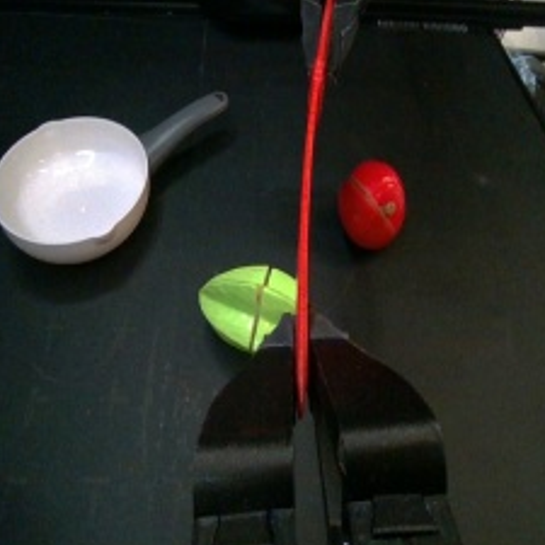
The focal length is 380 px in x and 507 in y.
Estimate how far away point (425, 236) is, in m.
0.33
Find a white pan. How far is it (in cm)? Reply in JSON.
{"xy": [71, 190], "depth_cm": 32.3}
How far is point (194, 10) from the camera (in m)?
0.48
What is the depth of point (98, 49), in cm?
43.6
